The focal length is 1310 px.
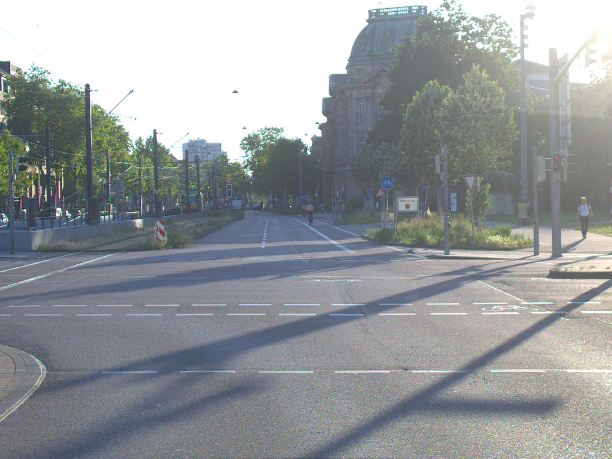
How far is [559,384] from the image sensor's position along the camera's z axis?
11.3m

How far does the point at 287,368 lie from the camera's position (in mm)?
12357

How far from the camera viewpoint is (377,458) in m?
8.00

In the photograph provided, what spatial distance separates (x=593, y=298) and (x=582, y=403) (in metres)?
11.1

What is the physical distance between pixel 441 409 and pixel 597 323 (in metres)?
7.58

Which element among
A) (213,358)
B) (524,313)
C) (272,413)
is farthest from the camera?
(524,313)

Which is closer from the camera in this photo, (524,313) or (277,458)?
(277,458)

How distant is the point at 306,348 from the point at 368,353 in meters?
0.76

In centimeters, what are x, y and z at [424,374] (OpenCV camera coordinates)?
(108, 131, 1192)

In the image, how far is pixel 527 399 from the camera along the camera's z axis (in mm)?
10444

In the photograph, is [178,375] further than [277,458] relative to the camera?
Yes

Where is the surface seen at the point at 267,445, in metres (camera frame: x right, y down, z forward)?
(-0.25, 1.37, 8.39)

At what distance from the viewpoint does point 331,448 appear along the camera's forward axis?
8.25 meters

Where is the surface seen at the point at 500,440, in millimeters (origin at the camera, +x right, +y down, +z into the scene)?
(1271, 1368, 8585)

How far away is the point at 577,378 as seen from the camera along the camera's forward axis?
11.6 meters

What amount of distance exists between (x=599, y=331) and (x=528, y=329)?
85 centimetres

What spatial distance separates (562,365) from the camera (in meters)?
12.6

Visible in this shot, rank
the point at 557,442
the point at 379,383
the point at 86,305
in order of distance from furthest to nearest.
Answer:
the point at 86,305 > the point at 379,383 > the point at 557,442

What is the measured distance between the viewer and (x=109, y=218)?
202 feet

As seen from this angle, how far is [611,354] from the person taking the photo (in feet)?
44.4

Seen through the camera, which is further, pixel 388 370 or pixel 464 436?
pixel 388 370

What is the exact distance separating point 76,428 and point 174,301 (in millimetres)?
11809

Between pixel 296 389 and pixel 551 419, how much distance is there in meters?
2.40
